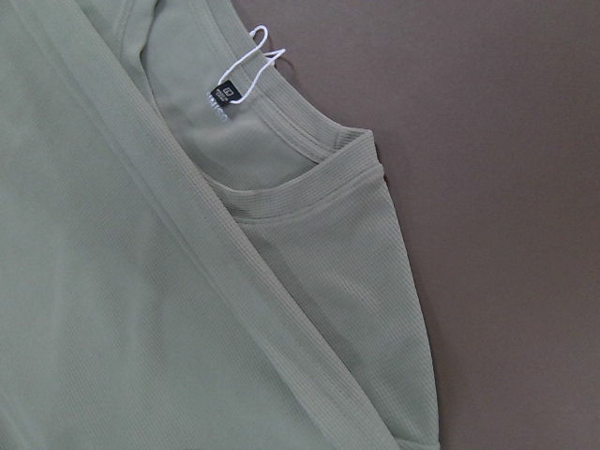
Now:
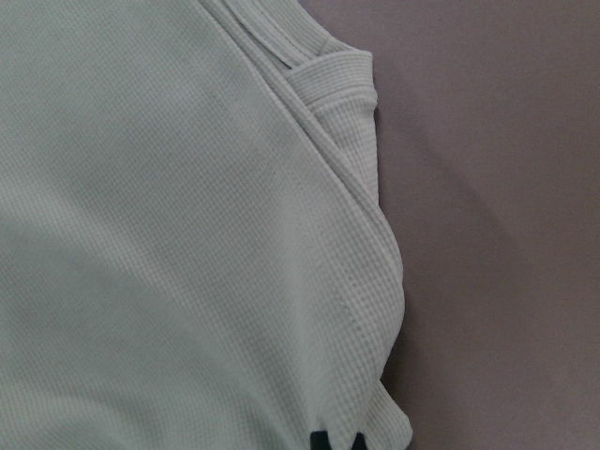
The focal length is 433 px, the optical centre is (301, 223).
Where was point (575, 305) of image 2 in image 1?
[576, 352]
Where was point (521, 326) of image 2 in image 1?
[532, 368]
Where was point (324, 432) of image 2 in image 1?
out of view
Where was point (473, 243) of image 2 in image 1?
[491, 303]
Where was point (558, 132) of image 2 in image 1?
[557, 215]
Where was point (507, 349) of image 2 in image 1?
[521, 385]
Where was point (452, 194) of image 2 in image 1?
[472, 265]
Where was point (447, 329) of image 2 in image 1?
[473, 370]
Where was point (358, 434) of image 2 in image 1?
out of view
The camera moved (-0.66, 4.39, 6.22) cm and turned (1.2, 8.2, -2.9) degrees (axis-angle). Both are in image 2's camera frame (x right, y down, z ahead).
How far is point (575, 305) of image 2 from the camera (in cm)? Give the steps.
Same point in image 1: (576, 352)
Lens distortion: small
With the camera's turn undone = (576, 352) rotated by (-1.2, -8.2, 2.9) degrees = (491, 363)
Shift in x = 491 − 575 = -84 px
Pixels from centre = 491 − 301 = 190 px
Depth = (focal length × move right − pixels from centre × move ahead) / shift = (433 × (-0.66) − 190 × 6.22) / (-84) = (-285.78 − 1181.8) / (-84) = -1467.58 / (-84) = 17.5 cm
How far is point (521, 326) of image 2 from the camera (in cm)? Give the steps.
Same point in image 1: (532, 368)
Lens distortion: small
With the camera's turn undone = (532, 368) rotated by (-1.2, -8.2, 2.9) degrees = (452, 378)
Shift in x = 452 − 521 = -69 px
Pixels from centre = 452 − 301 = 151 px
Depth = (focal length × move right − pixels from centre × move ahead) / shift = (433 × (-0.66) − 151 × 6.22) / (-69) = (-285.78 − 939.22) / (-69) = -1225 / (-69) = 17.8 cm
